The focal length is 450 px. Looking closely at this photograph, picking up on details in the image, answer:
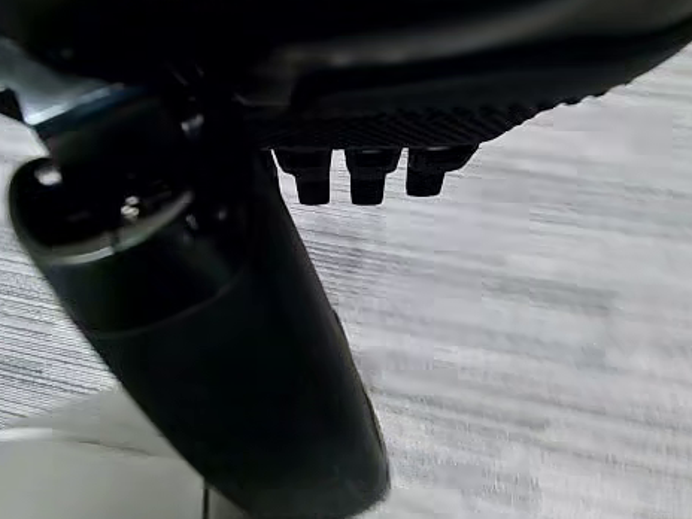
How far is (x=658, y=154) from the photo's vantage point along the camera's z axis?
0.628m

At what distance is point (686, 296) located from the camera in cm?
58.6

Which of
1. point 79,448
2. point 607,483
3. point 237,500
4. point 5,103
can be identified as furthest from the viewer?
point 607,483

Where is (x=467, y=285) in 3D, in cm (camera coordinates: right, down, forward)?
(16.9, 3.7, 62.3)

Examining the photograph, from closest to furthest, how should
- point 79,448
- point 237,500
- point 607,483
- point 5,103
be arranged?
point 5,103 < point 237,500 < point 79,448 < point 607,483

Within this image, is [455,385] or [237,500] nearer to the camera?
[237,500]

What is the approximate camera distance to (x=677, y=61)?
0.653 m

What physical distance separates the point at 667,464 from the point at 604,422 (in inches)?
3.39

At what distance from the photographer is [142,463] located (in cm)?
15.8

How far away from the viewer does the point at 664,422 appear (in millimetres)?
559

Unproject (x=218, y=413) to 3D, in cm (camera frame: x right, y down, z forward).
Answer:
(-2.0, 2.4, 6.7)

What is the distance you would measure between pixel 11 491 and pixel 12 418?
653mm

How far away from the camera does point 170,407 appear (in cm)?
6.5

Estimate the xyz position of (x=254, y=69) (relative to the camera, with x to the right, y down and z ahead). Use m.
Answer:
(-0.011, -0.022, 0.053)

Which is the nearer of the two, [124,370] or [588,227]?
[124,370]

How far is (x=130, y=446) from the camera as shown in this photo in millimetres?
165

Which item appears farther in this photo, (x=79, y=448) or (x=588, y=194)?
(x=588, y=194)

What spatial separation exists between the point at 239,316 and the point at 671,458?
2.263 feet

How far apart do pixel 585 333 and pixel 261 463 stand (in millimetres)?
614

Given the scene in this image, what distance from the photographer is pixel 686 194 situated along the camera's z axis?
0.612m

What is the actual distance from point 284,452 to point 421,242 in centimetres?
58.1

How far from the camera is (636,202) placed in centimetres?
61.8

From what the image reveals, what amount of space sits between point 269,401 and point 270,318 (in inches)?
0.61
